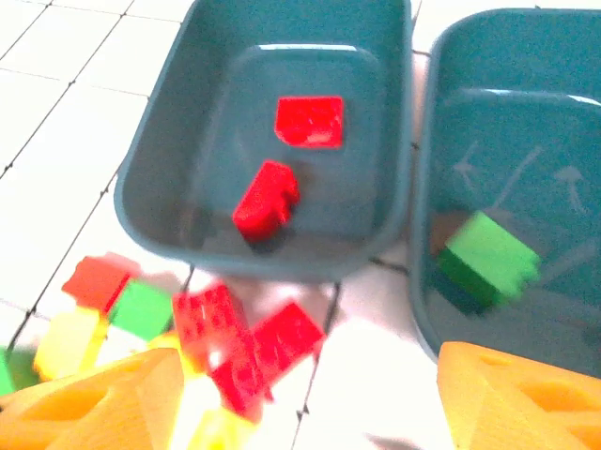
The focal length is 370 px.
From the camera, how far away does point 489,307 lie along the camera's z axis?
0.216m

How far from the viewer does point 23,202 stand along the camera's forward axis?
297mm

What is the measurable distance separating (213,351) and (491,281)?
0.155m

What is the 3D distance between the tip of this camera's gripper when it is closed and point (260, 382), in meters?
0.119

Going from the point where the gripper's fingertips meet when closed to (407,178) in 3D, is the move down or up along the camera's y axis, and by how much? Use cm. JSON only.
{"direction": "up", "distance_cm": 6.1}

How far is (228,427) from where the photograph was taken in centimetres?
19.1

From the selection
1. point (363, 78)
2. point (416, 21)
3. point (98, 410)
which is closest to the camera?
point (98, 410)

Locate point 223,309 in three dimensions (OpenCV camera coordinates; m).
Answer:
(-0.042, 0.044, 0.202)

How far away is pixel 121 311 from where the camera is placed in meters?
0.215

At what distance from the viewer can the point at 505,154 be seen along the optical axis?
264 mm

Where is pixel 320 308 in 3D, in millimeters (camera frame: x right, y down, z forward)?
(13, 51, 235)

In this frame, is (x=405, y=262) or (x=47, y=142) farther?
(x=47, y=142)

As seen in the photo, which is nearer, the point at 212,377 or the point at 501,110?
the point at 212,377

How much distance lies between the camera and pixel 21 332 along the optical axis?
9.82 inches

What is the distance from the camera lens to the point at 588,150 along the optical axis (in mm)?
258

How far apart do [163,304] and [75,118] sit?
0.214m

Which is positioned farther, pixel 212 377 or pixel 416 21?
pixel 416 21

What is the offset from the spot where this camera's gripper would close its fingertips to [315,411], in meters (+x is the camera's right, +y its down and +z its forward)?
(0.006, 0.069, 0.117)

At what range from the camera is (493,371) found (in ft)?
0.238

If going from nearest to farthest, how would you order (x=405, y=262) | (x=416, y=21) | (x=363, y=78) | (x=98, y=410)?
(x=98, y=410) → (x=405, y=262) → (x=363, y=78) → (x=416, y=21)

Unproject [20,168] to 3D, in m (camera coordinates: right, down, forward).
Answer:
(-0.238, -0.052, 0.312)

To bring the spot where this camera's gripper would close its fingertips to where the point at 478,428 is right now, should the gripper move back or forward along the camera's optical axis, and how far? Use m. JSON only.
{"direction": "back", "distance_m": 0.020}

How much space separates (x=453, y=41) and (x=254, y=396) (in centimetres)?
25.3

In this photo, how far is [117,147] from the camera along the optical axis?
31.1cm

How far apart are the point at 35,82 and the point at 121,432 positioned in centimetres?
41.2

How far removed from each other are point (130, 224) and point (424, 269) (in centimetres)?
17.6

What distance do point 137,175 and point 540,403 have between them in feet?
0.731
